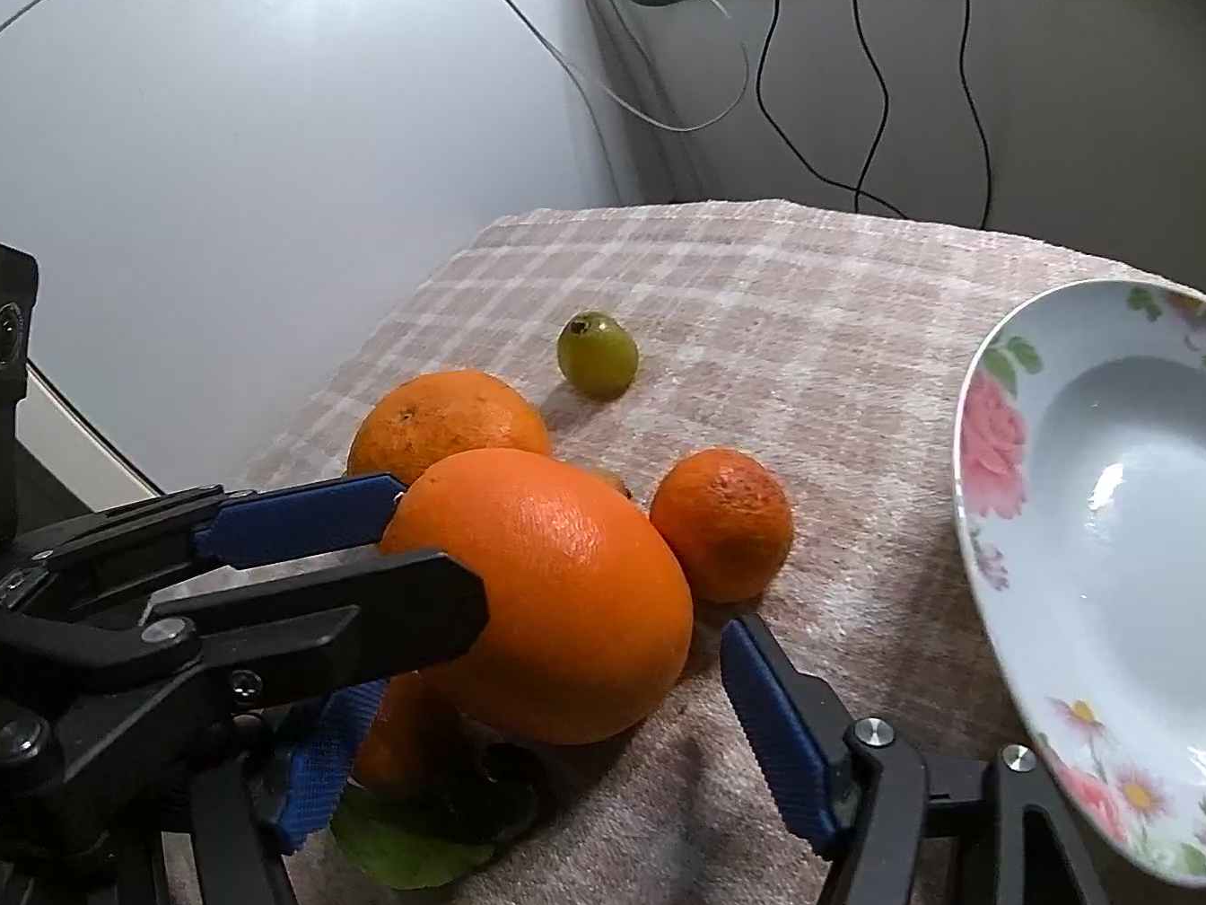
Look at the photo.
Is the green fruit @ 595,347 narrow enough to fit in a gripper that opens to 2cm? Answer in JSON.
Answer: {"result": false}
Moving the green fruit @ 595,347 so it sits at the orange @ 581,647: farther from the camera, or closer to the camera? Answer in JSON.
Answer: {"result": "closer"}
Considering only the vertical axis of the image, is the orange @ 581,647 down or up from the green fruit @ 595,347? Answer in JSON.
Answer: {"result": "down"}
